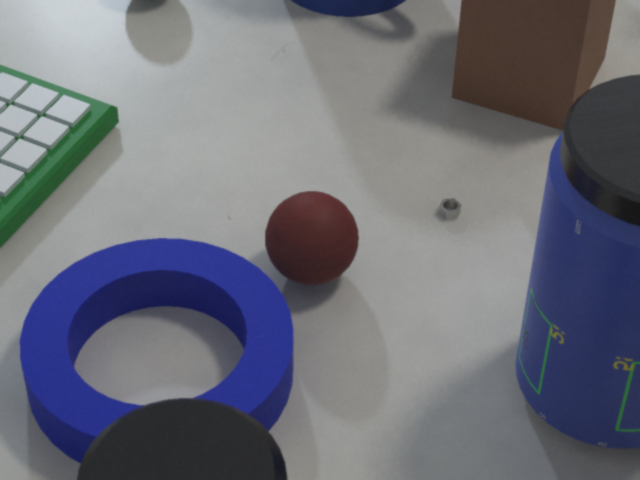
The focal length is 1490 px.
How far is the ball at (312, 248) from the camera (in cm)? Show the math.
Actual size ~ 4.2 cm
Opposite edges: (312, 191), (312, 284)
Size in pixels = 284 - 191 = 93 px
Distance from the camera = focal length * actual size / size in pixels = 1490 * 4.2 / 93 = 67.3 cm
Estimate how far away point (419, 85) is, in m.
0.791
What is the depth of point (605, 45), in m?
0.796
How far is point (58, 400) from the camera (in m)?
0.608
